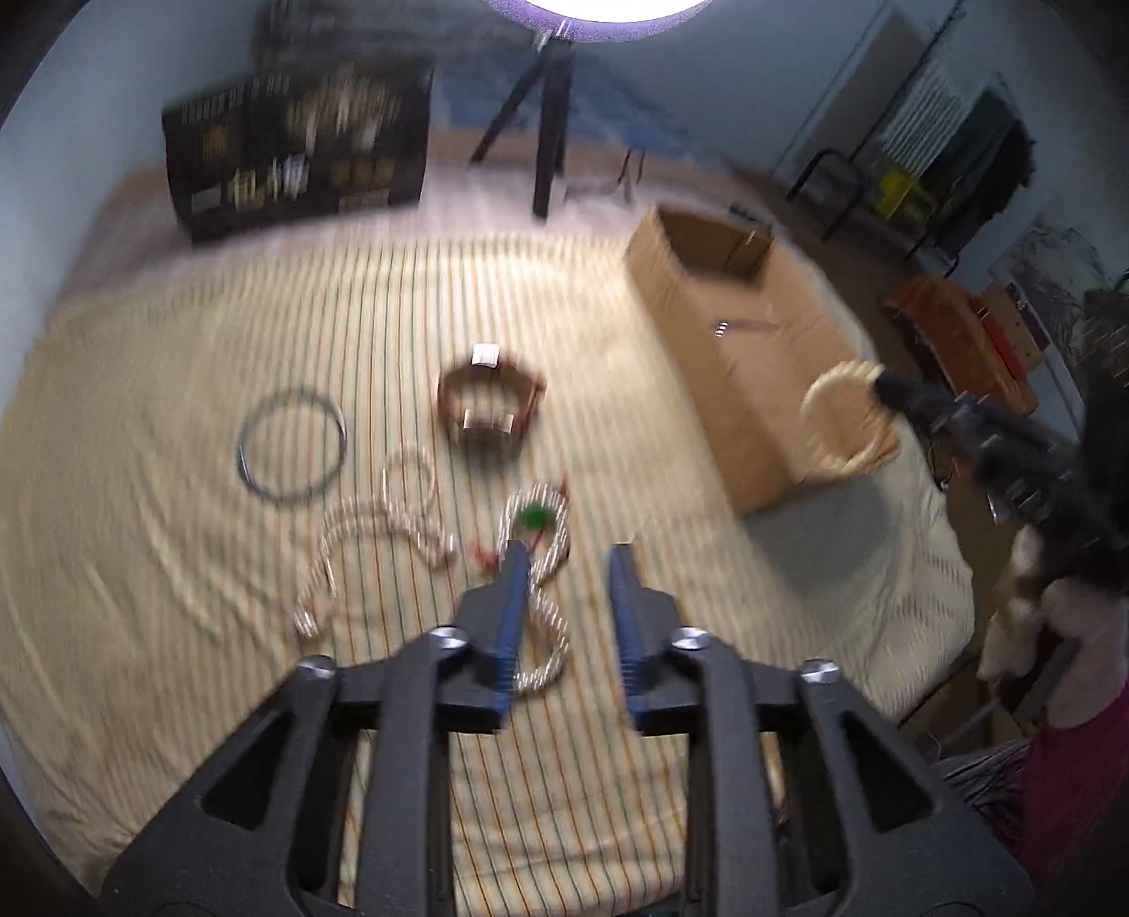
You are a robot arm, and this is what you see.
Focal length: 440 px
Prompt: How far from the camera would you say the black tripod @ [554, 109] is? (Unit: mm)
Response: 315 millimetres

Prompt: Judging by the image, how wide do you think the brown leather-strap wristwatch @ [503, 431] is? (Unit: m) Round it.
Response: 0.06 metres

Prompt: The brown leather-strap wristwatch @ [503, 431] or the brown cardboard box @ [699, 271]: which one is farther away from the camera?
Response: the brown cardboard box

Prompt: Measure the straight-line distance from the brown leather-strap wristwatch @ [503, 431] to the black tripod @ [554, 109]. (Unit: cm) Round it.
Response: 31 centimetres

